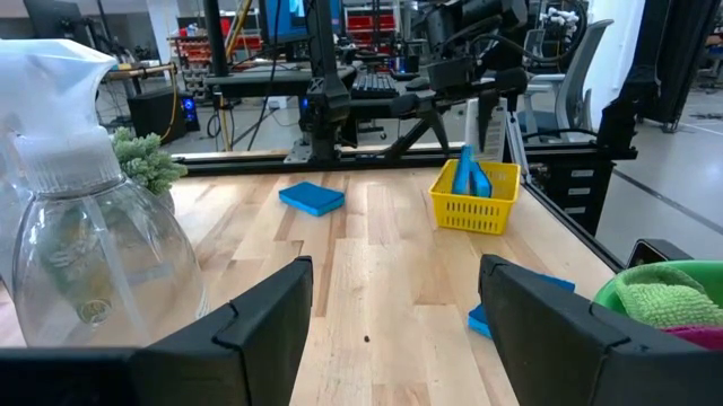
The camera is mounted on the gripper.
<question>Facing the same way as the lens, would the green bowl at (704, 271) be off to your left or right?
(A) left
(B) right</question>
<answer>B</answer>
<question>Moving sideways at a steady speed, the green cloth at (667, 300) would exit the picture slowest by heading which way, right or left?
(A) right
(B) left</question>
<answer>B</answer>
